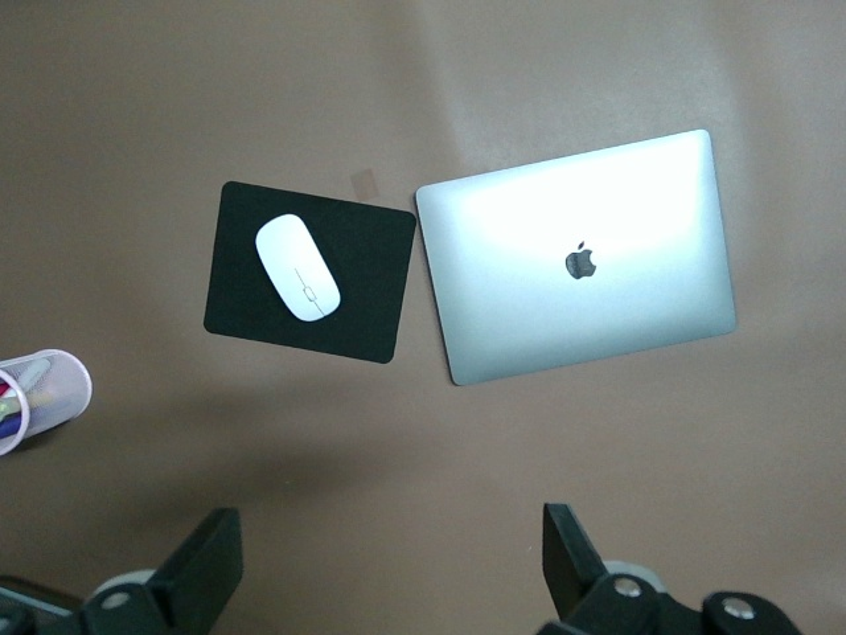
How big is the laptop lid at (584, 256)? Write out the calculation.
Physical size ≈ 30.0 cm
Edge pixels: (434, 287), (722, 229)
Size in the image = √((722 - 434)² + (287 - 229)²) = 294 px
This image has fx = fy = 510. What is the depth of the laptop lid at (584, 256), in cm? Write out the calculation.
Depth = focal length × physical size / size in the image = 510 × 30.0 / 294 = 52.0 cm
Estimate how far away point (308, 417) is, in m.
0.559
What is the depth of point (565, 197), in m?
0.520
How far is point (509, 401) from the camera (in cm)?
55.2
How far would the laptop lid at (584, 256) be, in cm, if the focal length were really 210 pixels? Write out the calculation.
Depth = focal length × physical size / size in the image = 210 × 30.0 / 294 = 21.4 cm
